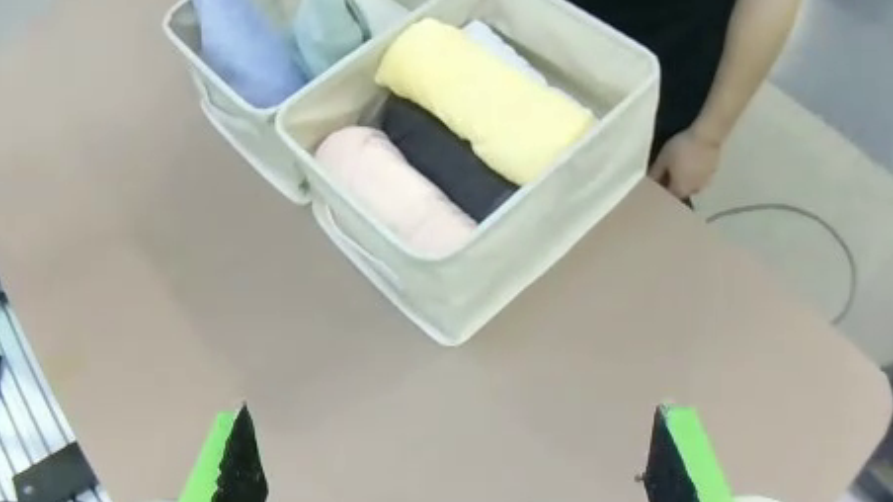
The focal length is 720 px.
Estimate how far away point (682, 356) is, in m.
0.598
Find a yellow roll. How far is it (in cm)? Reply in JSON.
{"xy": [520, 123], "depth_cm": 57.7}
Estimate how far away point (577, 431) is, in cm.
57.6
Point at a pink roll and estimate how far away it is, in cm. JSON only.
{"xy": [362, 159], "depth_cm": 64.5}
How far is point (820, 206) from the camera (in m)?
1.666
